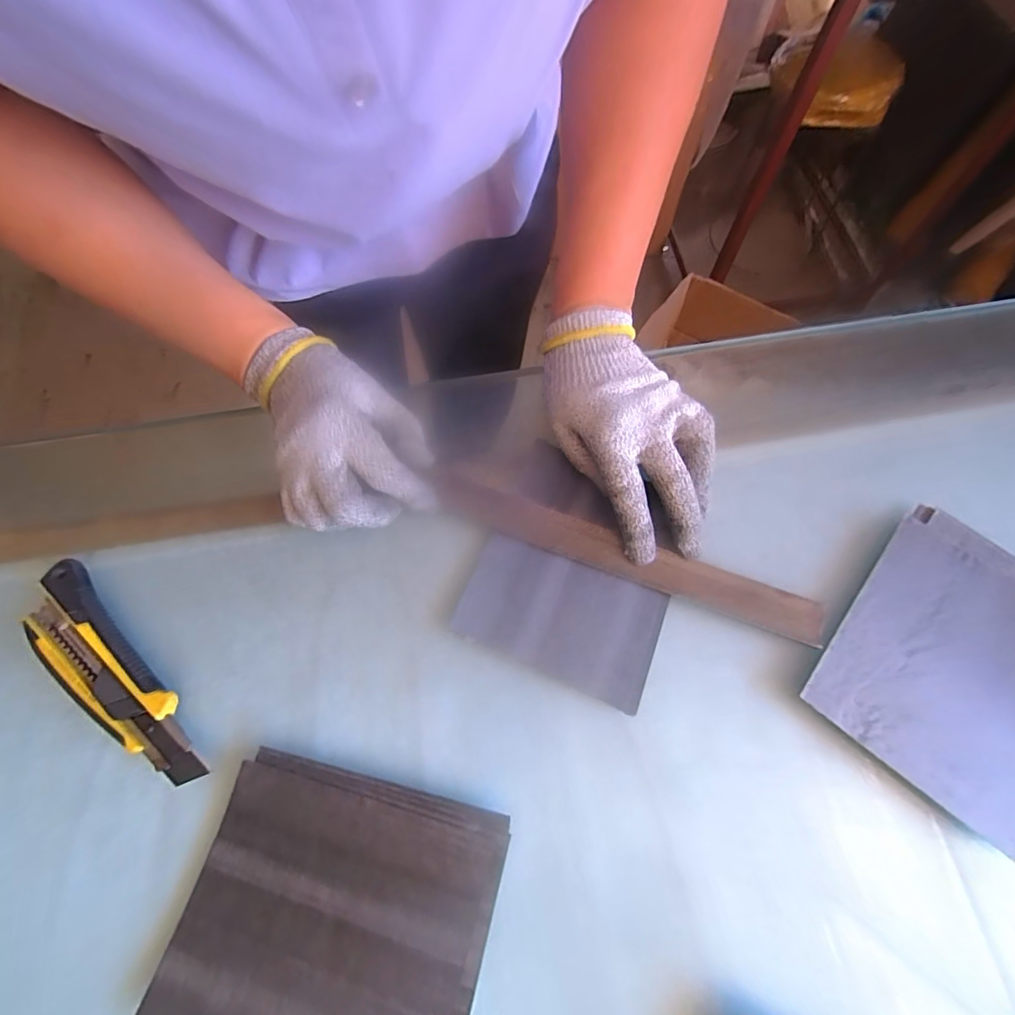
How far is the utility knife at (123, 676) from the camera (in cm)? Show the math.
Edges: (43, 575), (192, 781)
Actual size across the line of sight ≈ 15.1 cm
Size in pixels = √((192 - 43)² + (781 - 575)²) = 254 px
Focal length ≈ 470 px
Depth = focal length · actual size / size in pixels = 470 · 15.1 / 254 = 27.9 cm
